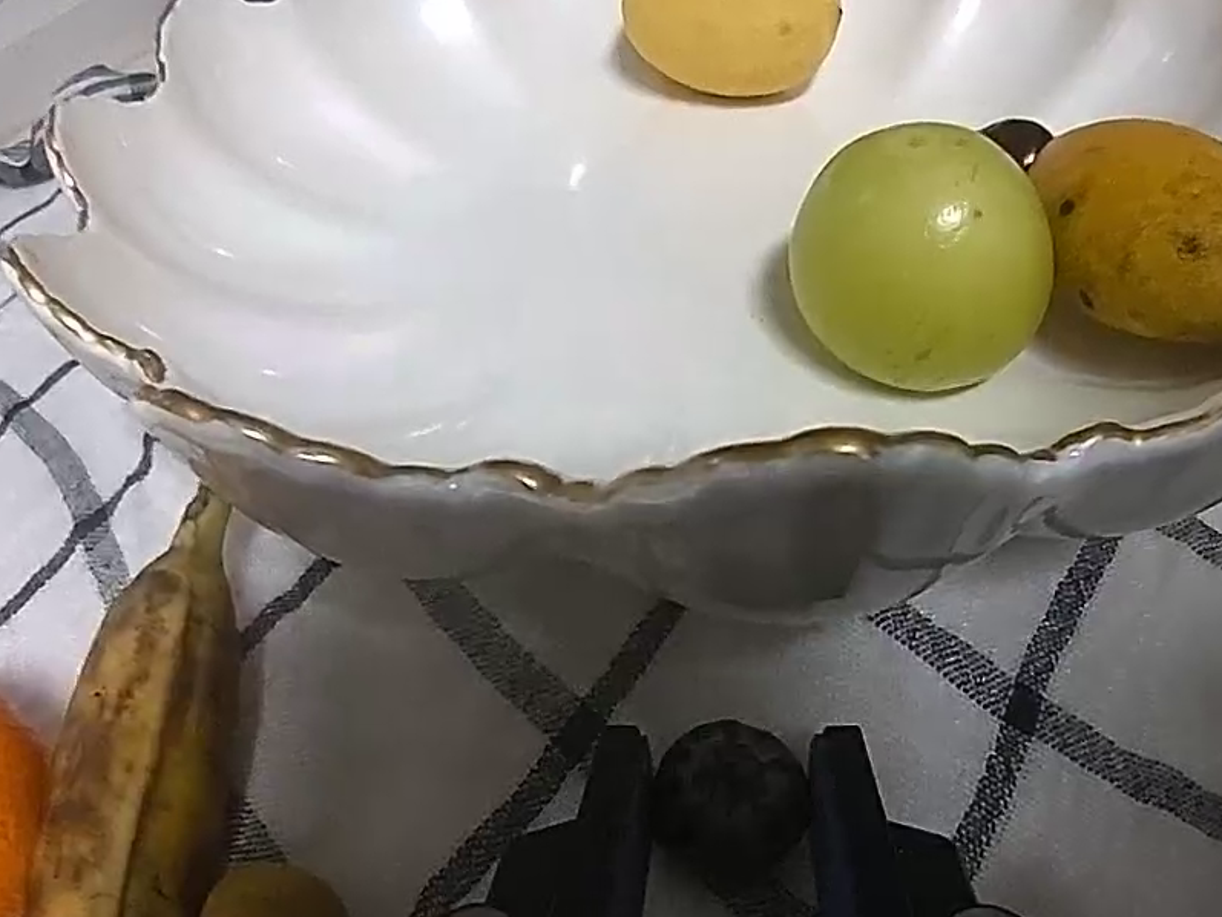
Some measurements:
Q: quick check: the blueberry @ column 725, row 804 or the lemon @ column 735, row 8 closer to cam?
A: The blueberry.
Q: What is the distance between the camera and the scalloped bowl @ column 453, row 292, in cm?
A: Around 20 cm.
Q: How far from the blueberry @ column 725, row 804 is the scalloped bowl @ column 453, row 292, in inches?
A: Around 5 in.
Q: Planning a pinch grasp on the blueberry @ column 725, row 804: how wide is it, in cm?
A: Around 2 cm.
